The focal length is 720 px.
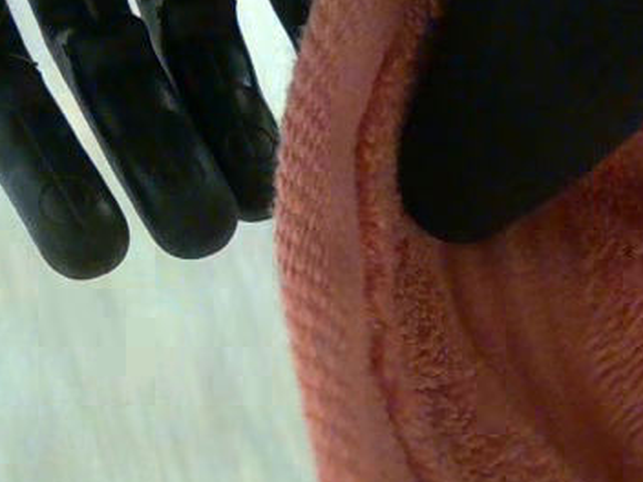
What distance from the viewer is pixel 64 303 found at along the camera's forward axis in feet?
1.565

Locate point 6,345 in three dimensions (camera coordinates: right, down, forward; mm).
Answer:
(-212, 71, 466)

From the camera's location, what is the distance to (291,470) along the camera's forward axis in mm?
469

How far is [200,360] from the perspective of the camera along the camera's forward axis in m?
0.479

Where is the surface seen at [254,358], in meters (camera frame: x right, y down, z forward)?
(-0.046, 0.080, 0.483)

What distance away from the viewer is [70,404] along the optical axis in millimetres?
462

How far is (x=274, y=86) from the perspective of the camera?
0.532m

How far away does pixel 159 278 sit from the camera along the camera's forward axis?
1.602ft

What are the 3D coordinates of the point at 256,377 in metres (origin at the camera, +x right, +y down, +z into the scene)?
(-0.044, 0.092, 0.481)

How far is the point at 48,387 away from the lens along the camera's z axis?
46.3 cm

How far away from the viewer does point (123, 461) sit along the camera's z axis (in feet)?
1.503

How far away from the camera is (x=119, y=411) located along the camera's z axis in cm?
46.5
